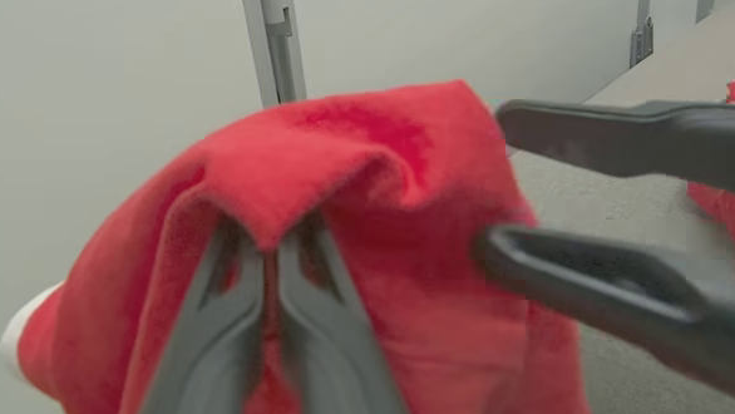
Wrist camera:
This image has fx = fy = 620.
nearer item, point (x=430, y=28) vs point (x=265, y=228): point (x=265, y=228)
point (x=289, y=63) distance from point (x=430, y=28) (centimetres): 27.9
lens-to-point (x=250, y=226) distance (centimetres): 8.9
viewer distance to point (x=72, y=70) (centimetres): 51.1
real distance point (x=265, y=228) to point (x=440, y=226) (centimetres): 3.3
point (x=440, y=226) range from camera (centimetres): 10.8
viewer distance to point (x=388, y=148) (centimetres): 10.7
